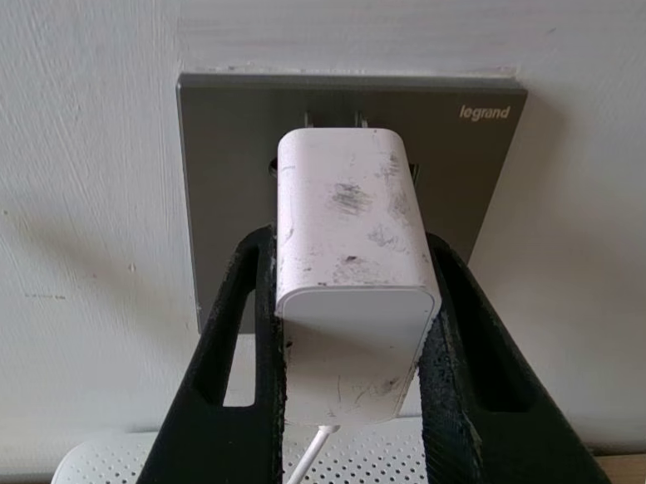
To fit around the white adapter, the fingers should spread 29 millimetres.
In the depth comparison of the dark grey wall socket and the white adapter, the closer one is the white adapter.
The estimated length of the white adapter is 68 millimetres.
